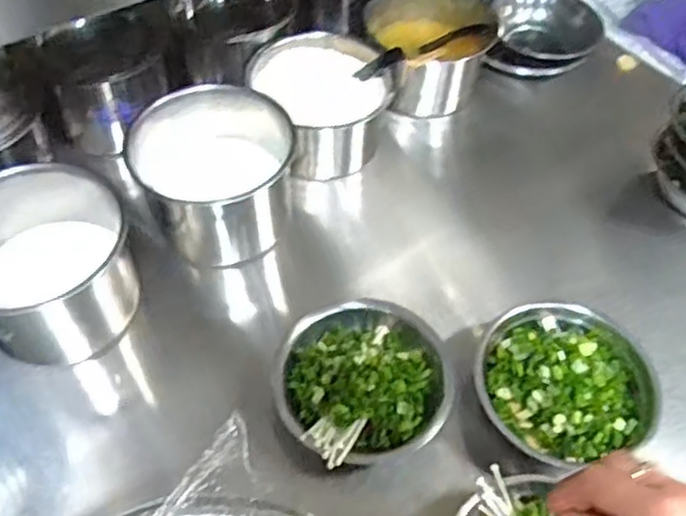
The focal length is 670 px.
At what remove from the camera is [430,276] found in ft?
3.84

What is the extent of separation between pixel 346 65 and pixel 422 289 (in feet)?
1.80

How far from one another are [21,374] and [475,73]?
58.8 cm

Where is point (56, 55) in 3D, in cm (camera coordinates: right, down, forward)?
(-29.8, -21.0, 69.5)

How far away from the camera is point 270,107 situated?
63.4 centimetres

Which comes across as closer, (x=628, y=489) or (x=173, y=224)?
(x=628, y=489)

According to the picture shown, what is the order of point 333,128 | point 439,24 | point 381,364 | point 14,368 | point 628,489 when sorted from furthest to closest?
1. point 439,24
2. point 333,128
3. point 14,368
4. point 381,364
5. point 628,489

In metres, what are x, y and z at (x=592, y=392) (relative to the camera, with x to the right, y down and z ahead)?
(0.202, 0.109, 0.541)

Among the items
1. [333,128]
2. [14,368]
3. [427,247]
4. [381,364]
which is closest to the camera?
[381,364]

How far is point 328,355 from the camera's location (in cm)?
56.0

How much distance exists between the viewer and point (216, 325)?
29.12 inches

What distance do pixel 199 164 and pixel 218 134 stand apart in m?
0.03

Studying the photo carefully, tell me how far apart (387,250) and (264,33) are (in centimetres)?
49.7

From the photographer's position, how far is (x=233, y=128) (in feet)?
2.06

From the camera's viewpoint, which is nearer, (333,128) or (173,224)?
(173,224)

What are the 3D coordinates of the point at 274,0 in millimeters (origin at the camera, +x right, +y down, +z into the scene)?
(-78, -292, 759)

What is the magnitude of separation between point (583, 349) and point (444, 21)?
0.43 metres

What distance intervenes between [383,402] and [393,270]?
634 millimetres

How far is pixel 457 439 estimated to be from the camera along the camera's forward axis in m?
0.60

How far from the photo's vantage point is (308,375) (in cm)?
55.7

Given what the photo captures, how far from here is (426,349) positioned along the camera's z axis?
58.2cm

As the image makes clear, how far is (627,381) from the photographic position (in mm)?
564

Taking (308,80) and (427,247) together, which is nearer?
(308,80)
